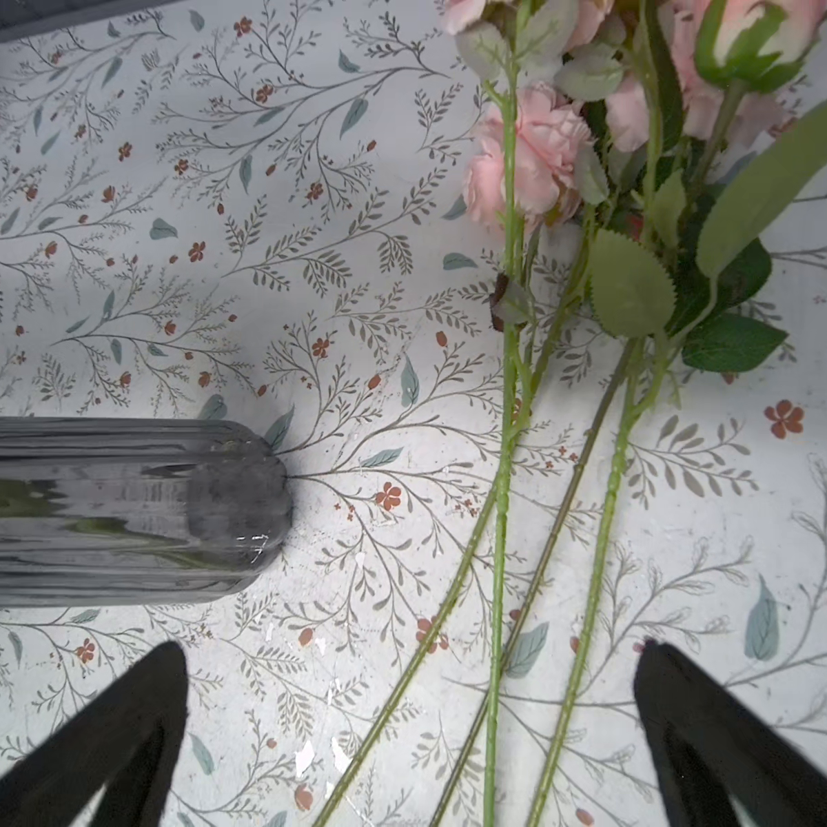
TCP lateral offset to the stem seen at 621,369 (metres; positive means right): +0.11
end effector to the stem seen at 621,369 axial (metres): 0.17
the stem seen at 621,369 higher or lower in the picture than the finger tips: higher
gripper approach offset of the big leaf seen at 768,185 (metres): 0.11
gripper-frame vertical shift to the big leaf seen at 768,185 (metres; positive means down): -0.08
